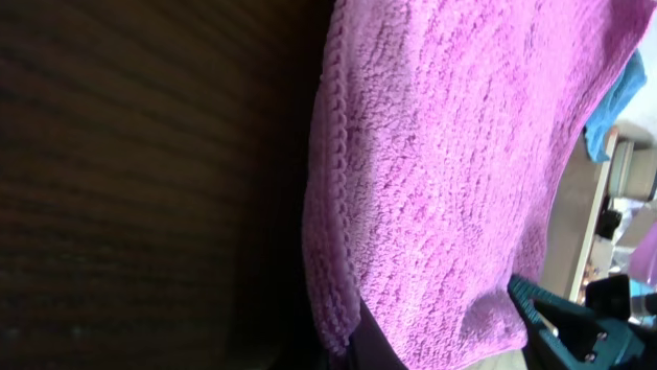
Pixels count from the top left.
(1) What distance separates pixel [595, 160] from the camera? (Unit: centimeters)
Solution: Looks like 61.2 centimeters.
(2) What distance separates pixel [196, 157] from the camera? (Unit: centimeters)
Solution: Looks like 6.2 centimeters.
(3) What distance separates pixel [369, 339] from the camera? (Unit: centimeters)
Solution: Looks like 6.6 centimeters.
(4) What distance separates pixel [283, 36] from the camera? (Unit: centimeters)
Solution: Looks like 7.2 centimeters.
(5) What distance separates pixel [232, 281] from the camera? (Unit: centimeters)
Solution: Looks like 7.4 centimeters.
(6) What distance separates pixel [187, 223] from the camera? (Unit: centimeters)
Solution: Looks like 6.4 centimeters.
(7) From this vantage point, how far off is pixel [304, 287]? (Unit: centimeters)
Solution: It's about 9.2 centimeters away.
(8) Find the distance between pixel [283, 36] and pixel [304, 287]. (Unit: centimeters)
Solution: Just about 6.3 centimeters.
